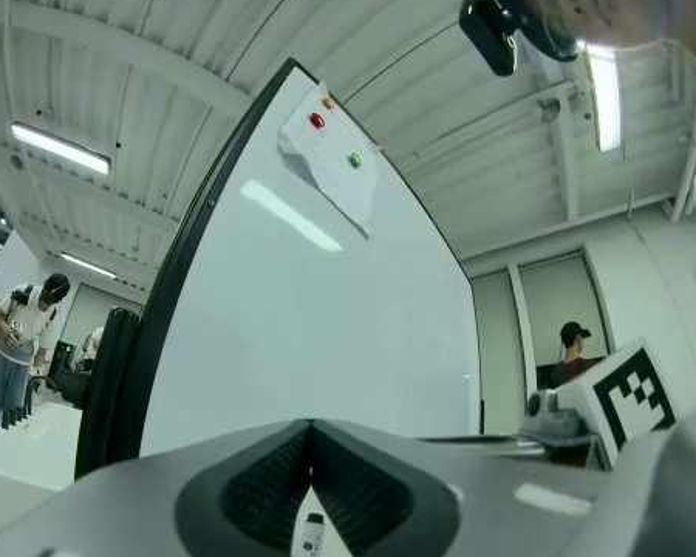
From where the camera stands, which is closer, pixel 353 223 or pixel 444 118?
pixel 353 223

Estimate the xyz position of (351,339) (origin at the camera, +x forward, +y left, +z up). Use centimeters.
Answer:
(28.0, -0.6, -7.5)

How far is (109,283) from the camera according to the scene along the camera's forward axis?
9.474 ft

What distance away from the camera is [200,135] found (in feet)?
4.929

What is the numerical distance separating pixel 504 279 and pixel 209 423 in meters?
2.797

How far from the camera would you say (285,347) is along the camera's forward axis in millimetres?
199

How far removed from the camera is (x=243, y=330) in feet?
0.561

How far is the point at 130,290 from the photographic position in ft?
10.322

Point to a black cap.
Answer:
(314, 519)

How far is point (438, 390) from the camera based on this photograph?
486 mm

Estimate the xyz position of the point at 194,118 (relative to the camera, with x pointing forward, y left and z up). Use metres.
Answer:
(1.368, 1.085, 1.245)

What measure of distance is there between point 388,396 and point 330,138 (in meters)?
0.425

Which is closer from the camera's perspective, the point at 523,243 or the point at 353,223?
the point at 353,223

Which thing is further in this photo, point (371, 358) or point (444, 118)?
point (444, 118)

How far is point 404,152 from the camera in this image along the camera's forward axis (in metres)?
1.688

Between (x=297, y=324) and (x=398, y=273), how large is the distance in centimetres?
26.7

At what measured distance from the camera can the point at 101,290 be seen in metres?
2.777

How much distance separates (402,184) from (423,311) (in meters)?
0.347
